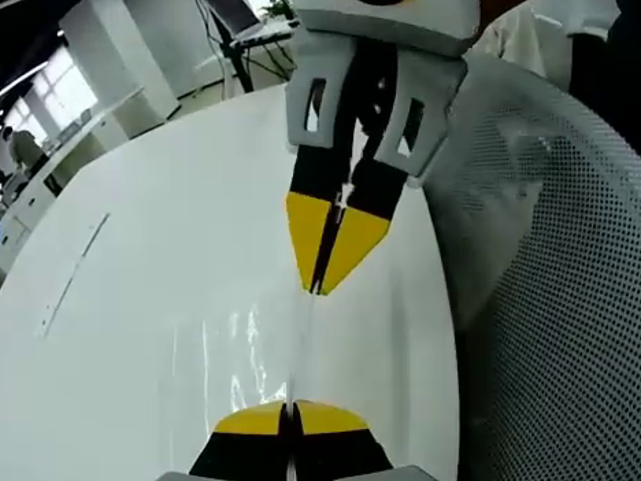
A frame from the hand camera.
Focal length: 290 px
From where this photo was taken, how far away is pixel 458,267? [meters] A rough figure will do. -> 0.25 m
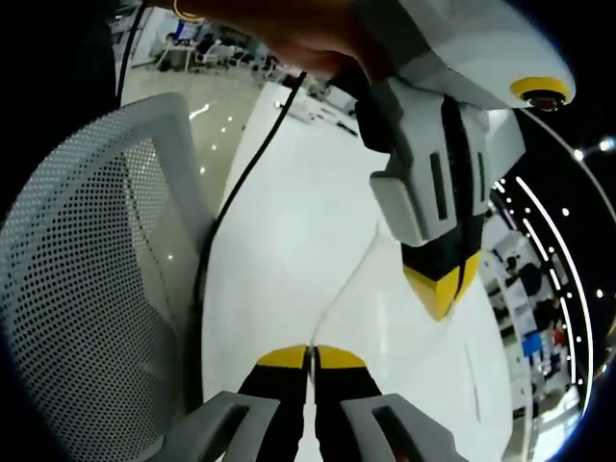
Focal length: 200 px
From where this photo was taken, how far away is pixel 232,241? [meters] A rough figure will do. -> 0.23 m
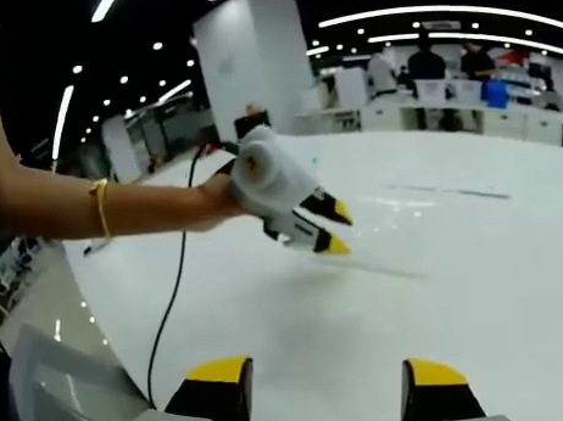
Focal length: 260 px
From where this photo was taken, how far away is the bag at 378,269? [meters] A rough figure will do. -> 0.32 m
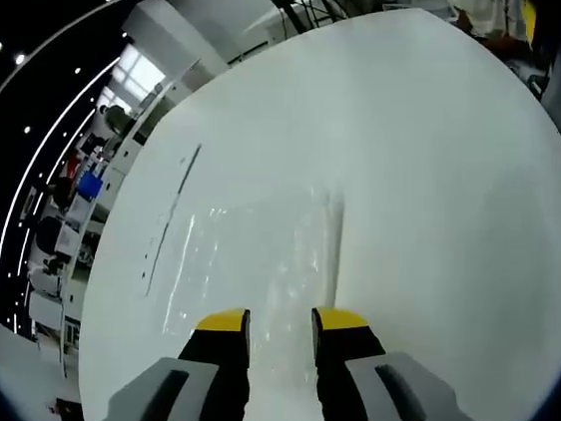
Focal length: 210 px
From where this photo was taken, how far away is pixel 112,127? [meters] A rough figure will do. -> 2.93 m
